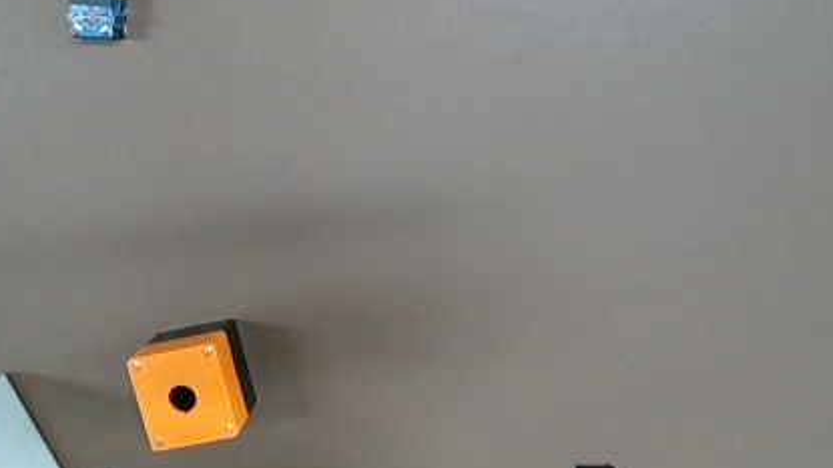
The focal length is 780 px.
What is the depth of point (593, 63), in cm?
60.3
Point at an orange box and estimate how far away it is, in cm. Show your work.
Position in the image: (189, 378)
Edges: (137, 401), (248, 372)
Size in the image = sqrt((248 - 137)^2 + (401 - 372)^2) = 115 px
Actual size: about 8.9 cm
Depth = focal length * actual size / size in the image = 780 * 8.9 / 115 = 60.4 cm
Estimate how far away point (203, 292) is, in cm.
65.4
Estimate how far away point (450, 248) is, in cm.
63.5
